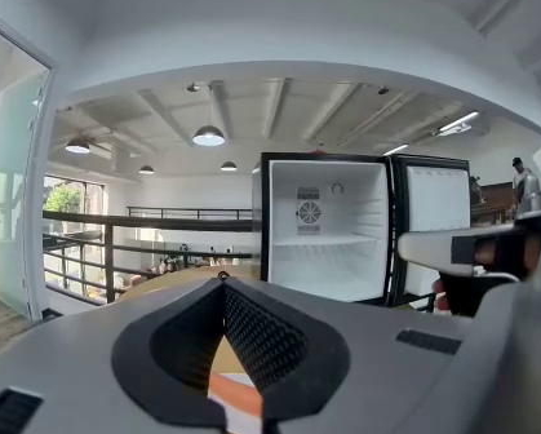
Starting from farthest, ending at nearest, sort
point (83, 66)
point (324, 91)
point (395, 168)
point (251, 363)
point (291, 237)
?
point (324, 91), point (83, 66), point (291, 237), point (395, 168), point (251, 363)

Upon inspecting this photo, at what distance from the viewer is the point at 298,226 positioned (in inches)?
30.11

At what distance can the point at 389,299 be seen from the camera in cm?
59.6

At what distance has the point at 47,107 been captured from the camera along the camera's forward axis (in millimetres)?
777

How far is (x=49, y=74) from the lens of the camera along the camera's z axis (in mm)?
692

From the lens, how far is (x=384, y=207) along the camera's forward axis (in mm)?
610

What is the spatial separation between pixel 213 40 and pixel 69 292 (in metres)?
2.50

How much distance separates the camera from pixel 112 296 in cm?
114.6

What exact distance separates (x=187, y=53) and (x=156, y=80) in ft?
1.09

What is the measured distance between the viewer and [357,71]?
4.243ft

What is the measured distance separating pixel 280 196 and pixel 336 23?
1.69m

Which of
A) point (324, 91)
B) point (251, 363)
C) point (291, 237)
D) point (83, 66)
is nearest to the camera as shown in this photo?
point (251, 363)

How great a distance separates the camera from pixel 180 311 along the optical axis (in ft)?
0.24

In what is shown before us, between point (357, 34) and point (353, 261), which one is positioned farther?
point (357, 34)

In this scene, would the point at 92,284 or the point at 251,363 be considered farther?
the point at 92,284

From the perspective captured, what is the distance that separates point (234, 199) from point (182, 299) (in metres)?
5.93

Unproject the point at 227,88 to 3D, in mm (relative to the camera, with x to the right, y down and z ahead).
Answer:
(-756, -2580, 3353)

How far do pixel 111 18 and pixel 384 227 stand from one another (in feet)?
9.26

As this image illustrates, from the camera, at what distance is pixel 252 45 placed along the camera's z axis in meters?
1.13

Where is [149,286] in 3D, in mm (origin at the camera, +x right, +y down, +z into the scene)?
(-439, 280, 640)

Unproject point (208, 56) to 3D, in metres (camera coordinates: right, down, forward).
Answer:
(-0.398, -1.176, 1.092)

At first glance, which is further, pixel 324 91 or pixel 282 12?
pixel 324 91

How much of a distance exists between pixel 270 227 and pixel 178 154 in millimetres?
5751
